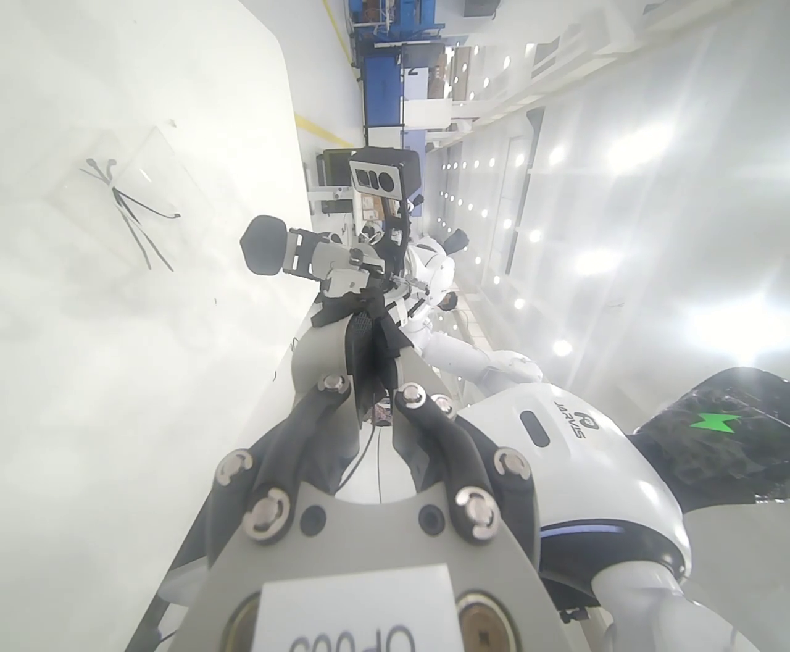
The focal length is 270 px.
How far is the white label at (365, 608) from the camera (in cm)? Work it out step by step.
Real size ≈ 3.3 cm
Edges: (259, 608), (455, 608)
Size in the image = 455 - 259 = 196 px
Depth = focal length · real size / size in the image = 270 · 3.3 / 196 = 4.5 cm
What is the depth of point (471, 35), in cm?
427.8
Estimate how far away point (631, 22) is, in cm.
352.6
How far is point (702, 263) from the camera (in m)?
3.130
